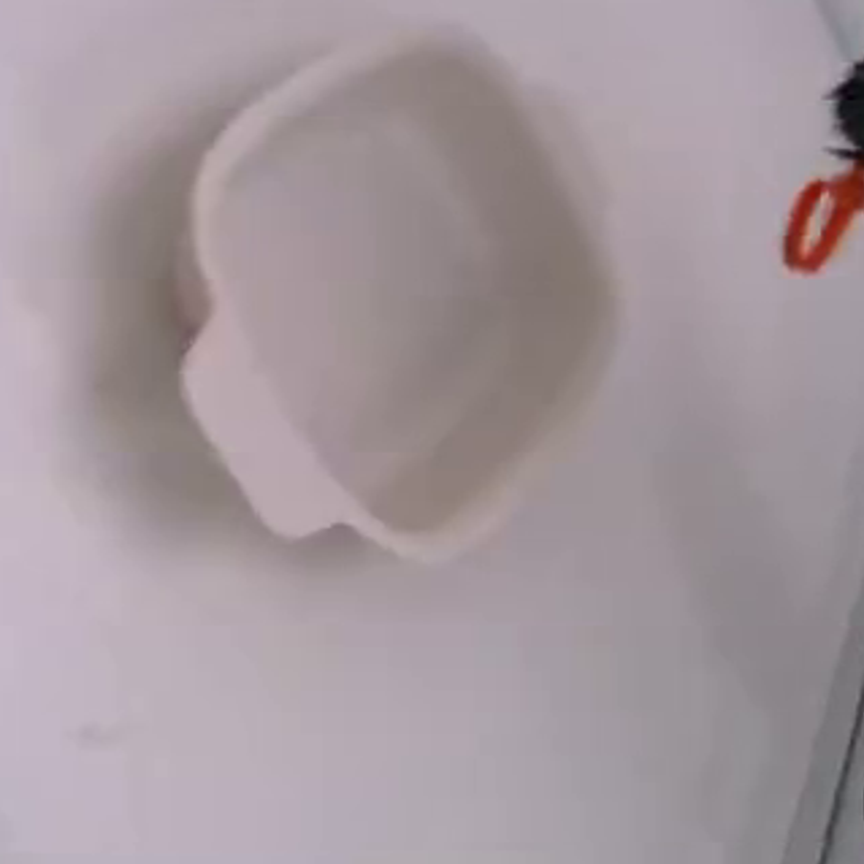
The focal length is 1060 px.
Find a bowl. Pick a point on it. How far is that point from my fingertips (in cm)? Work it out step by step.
Where the fingertips would meet: at (372, 759), depth ≈ 9.5 cm
Bowl: at (399, 296), depth ≈ 38.2 cm
Forward = object depth - fingertip depth = 38.2 - 9.5 = 28.7 cm
Right of the fingertips ≈ 1.1 cm
Down from the fingertips ≈ -6.3 cm
Total distance = √(forward² + right² + down²) = √(28.7² + 1.1² + (-6.3)²) = 29.4 cm
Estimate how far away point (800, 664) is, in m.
0.53
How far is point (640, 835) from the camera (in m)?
0.41
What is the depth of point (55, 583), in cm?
26.5
